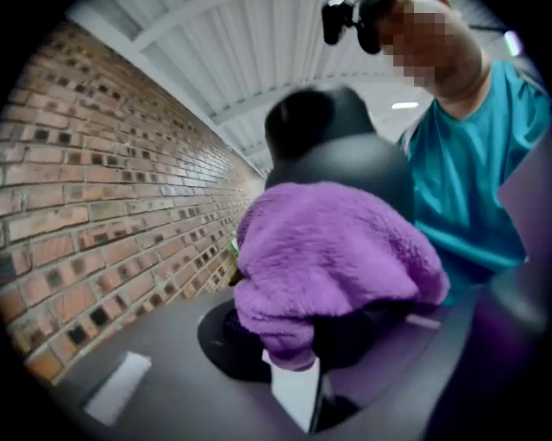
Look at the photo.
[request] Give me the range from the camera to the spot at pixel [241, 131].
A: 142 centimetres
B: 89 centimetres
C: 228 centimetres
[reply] C
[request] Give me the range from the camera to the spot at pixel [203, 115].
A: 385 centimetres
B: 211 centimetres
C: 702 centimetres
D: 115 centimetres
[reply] D
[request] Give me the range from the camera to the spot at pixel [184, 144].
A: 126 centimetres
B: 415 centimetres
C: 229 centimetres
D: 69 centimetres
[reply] D
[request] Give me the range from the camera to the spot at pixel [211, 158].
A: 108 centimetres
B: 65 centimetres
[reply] A
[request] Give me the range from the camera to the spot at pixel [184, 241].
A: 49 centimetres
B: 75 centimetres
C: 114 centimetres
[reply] A
